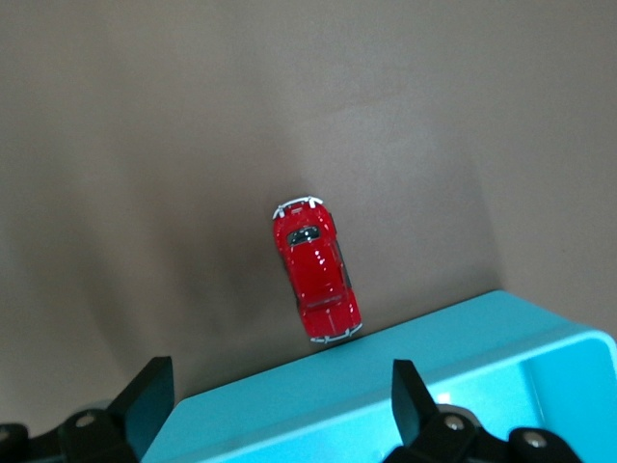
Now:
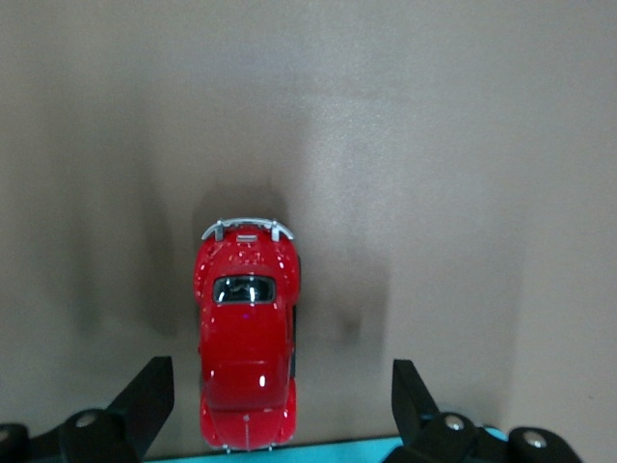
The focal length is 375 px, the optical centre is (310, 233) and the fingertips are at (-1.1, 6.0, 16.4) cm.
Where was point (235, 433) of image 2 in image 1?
[325, 324]
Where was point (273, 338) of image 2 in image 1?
[327, 257]
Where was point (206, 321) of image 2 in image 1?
[288, 259]
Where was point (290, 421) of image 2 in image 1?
[355, 309]
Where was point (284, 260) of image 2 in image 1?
[322, 217]
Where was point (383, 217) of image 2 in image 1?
[373, 174]
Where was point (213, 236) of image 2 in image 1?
[278, 215]
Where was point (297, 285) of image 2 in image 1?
[332, 227]
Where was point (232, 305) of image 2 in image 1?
[299, 245]
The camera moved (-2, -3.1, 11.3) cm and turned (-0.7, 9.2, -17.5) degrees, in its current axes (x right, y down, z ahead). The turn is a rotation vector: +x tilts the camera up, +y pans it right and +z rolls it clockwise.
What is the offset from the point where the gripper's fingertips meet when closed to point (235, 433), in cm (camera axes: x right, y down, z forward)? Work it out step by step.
Same point in image 1: (325, 324)
Lens distortion: small
Without the rotation = (325, 324) rotated by (0.7, -9.2, 17.5) degrees = (238, 311)
Disparity in y = 311 - 433 = -122 px
Pixels from centre = 311 - 233 = 78 px
Depth = (focal length * move down - pixels from centre * move ahead) / disparity = (375 * (-3.1) - 78 * 11.3) / (-122) = (-1162.5 - 881.4) / (-122) = -2043.9 / (-122) = 16.8 cm
Right of the camera = (x - centre x) * depth / focal length = (235 - 310) * 16.8 / 375 = -3.4 cm
Down from the camera = (y - centre y) * depth / focal length = (433 - 233) * 16.8 / 375 = 9.0 cm
Offset = (right, down, depth) - fingertips = (-3.4, 9.0, 16.8) - (-1.1, 6.0, 16.4) = (-2.3, 3.0, 0.4) cm
Would closing now pinch that exact spot? no
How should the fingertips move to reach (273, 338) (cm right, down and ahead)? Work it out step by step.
Same point in image 1: (327, 257)
Lens distortion: small
Without the rotation = (327, 257) rotated by (0.7, -9.2, 17.5) degrees = (260, 247)
Disparity in y = 247 - 338 = -91 px
Pixels from centre = 247 - 233 = 14 px
Depth = (focal length * move down - pixels from centre * move ahead) / disparity = (375 * (-3.1) - 14 * 11.3) / (-91) = (-1162.5 - 158.2) / (-91) = -1320.7 / (-91) = 14.5 cm
Right of the camera = (x - centre x) * depth / focal length = (273 - 310) * 14.5 / 375 = -1.4 cm
Down from the camera = (y - centre y) * depth / focal length = (338 - 233) * 14.5 / 375 = 4.1 cm
Offset = (right, down, depth) - fingertips = (-1.4, 4.1, 14.5) - (-1.1, 6.0, 16.4) = (-0.3, -1.9, -1.9) cm
Would closing now pinch that exact spot? no
